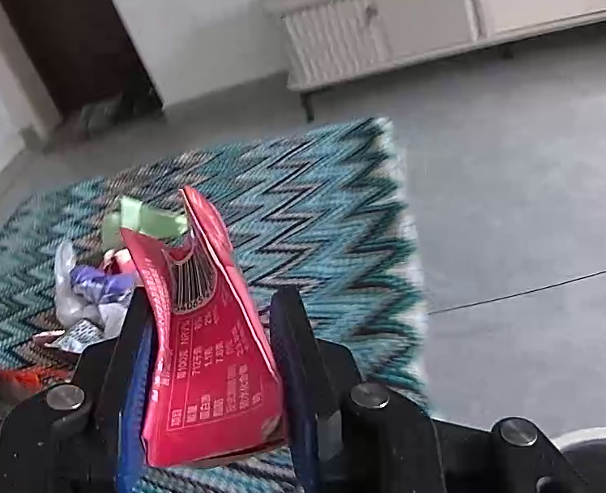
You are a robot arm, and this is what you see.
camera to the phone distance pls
No phone in view
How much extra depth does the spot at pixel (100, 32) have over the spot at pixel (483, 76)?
0.81 m
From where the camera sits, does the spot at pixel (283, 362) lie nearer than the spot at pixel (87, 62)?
Yes
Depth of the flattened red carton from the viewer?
0.10 m
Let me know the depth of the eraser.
Not visible
